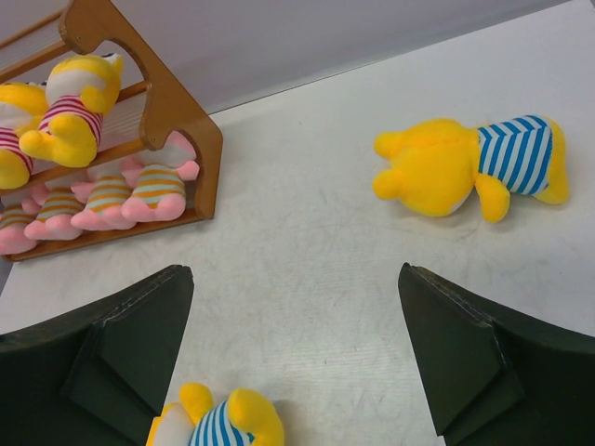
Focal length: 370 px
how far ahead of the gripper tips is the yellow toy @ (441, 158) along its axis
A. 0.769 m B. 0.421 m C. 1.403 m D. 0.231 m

D

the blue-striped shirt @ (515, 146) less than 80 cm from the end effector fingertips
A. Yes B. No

A

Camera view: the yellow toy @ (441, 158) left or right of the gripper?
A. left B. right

B

